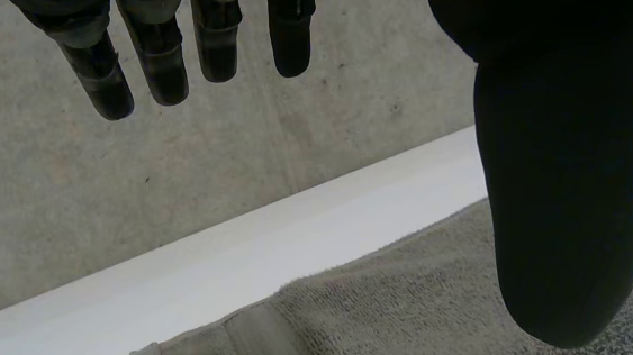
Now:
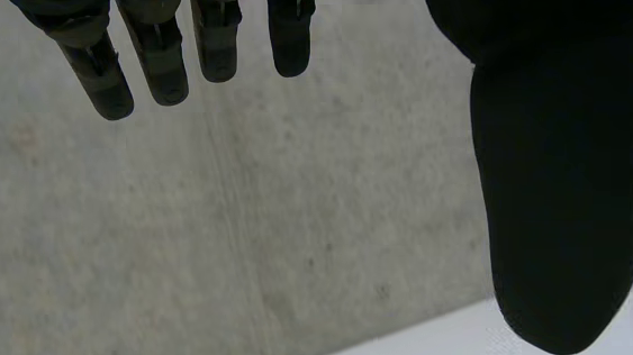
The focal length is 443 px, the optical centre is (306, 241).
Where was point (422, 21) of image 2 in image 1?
out of view
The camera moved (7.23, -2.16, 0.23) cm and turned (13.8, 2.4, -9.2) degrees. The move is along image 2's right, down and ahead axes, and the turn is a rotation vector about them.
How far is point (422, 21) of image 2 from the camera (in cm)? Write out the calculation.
Match in image 1: out of view, so can't triangulate
Depth by eye ≈ 78.7 cm
